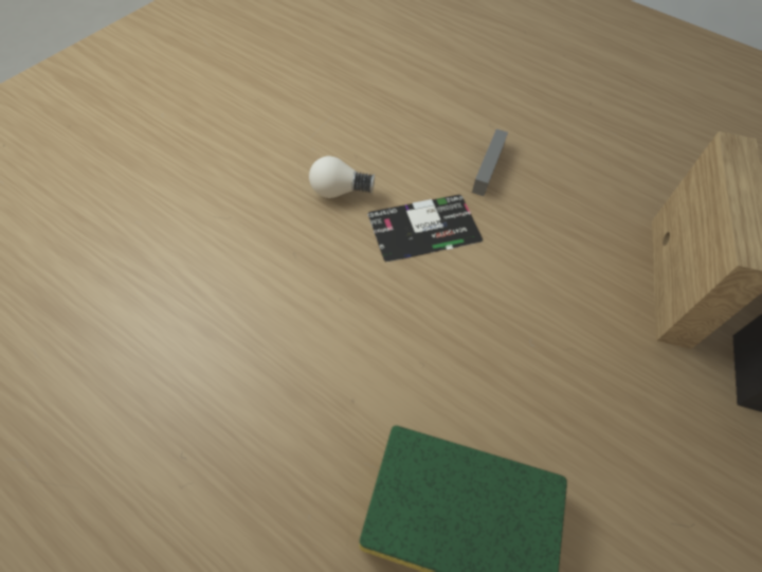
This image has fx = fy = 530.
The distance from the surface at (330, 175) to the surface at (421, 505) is 25.8 cm.
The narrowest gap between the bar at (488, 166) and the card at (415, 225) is 1.0 cm.
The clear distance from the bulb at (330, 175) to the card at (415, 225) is 1.4 cm.
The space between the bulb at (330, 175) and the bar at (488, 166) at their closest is 8.6 cm.
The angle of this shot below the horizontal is 58°.
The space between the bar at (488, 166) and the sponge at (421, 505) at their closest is 22.7 cm.
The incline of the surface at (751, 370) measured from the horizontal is 90°.
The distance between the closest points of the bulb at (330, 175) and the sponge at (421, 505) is 20.1 cm.
